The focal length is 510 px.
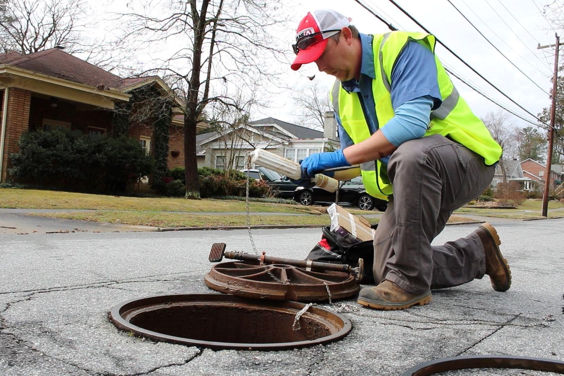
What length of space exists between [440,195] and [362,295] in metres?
0.68

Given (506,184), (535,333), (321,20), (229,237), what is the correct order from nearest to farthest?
(535,333) → (321,20) → (229,237) → (506,184)

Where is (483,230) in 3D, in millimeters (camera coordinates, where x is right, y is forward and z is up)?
(1308, 3297, -274)

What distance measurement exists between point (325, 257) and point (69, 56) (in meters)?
20.6

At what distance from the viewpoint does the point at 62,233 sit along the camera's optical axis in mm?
6480

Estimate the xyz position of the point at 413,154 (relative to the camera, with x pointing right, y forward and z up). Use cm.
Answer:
(68, 263, 17)

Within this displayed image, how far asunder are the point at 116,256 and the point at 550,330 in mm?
3395

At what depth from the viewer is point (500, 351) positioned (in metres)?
2.09

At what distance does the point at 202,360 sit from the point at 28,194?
12.7m

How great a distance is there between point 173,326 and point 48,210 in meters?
7.97

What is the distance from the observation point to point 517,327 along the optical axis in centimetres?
253

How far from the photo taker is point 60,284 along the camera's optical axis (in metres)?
3.06

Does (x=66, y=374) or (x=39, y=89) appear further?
(x=39, y=89)

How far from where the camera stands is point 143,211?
10.9 m

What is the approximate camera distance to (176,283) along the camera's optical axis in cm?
324

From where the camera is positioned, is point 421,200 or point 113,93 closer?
point 421,200

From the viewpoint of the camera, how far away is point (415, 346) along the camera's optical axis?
2102mm

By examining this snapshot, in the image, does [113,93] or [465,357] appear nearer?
[465,357]

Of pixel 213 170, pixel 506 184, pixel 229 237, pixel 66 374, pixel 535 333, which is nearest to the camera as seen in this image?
pixel 66 374

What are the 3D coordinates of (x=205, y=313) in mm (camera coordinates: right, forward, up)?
(-405, 2697, -667)

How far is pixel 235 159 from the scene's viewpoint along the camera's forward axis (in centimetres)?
2719

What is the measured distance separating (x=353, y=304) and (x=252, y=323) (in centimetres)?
58

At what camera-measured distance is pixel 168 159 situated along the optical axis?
948 inches
